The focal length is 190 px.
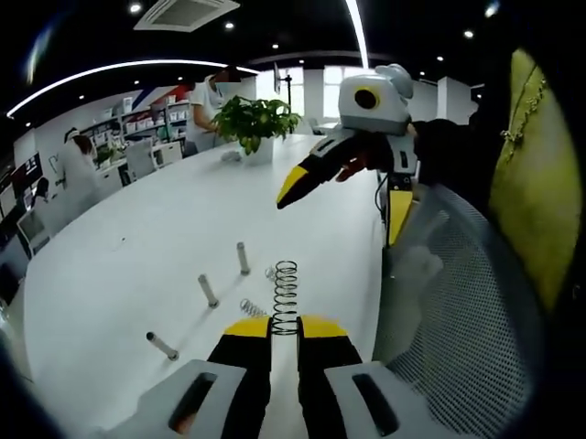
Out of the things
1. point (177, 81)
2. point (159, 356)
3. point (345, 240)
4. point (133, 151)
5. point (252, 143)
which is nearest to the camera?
point (159, 356)

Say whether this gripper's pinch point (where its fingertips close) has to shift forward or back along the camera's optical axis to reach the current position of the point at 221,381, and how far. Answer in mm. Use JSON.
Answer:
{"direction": "back", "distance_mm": 70}

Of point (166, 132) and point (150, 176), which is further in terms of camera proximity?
point (166, 132)

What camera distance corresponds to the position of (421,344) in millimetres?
162

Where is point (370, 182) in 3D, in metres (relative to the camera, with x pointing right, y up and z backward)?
(0.297, 0.165, -0.648)

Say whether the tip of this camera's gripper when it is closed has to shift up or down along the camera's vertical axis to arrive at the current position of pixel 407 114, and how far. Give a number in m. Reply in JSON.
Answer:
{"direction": "up", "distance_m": 0.179}

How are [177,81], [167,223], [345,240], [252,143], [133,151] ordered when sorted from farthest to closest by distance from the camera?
[177,81]
[133,151]
[252,143]
[167,223]
[345,240]

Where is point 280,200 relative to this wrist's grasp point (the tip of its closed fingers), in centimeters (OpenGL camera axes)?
(-1.2, 8.6, -8.0)

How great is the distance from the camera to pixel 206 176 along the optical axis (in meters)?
0.743

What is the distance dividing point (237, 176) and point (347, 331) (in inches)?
26.19

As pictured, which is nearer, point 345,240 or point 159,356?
point 159,356

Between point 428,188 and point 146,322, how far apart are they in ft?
1.628

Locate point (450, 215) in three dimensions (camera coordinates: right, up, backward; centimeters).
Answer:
(23.3, 1.8, -20.5)

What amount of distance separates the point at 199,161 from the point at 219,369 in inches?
46.93

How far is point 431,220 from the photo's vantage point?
24.2cm

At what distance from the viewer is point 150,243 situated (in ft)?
1.199

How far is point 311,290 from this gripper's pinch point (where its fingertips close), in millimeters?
165

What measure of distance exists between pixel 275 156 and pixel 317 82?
5.068 metres

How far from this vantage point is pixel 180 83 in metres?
3.777

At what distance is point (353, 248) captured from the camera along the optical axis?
35.1cm

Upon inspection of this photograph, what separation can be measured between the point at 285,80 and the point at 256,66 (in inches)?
156.03

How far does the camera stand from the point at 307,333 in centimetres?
8.1

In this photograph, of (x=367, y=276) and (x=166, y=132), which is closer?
(x=367, y=276)

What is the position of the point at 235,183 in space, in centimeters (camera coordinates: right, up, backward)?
(-18.7, 15.7, -65.3)

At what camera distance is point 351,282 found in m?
0.284

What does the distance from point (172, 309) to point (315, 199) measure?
43.2 cm

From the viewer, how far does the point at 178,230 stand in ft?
1.336
